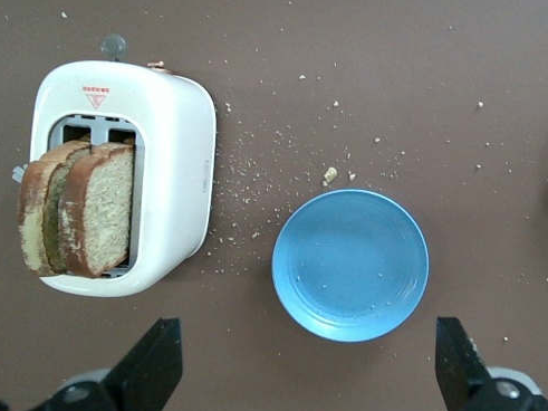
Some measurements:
Prompt: Which side of the image is free of the toaster, left or right?
Response: right

Prompt: Stitching this image onto the right end of a panorama, would the toaster sit nearer the stitch line than the far edge?
Response: yes

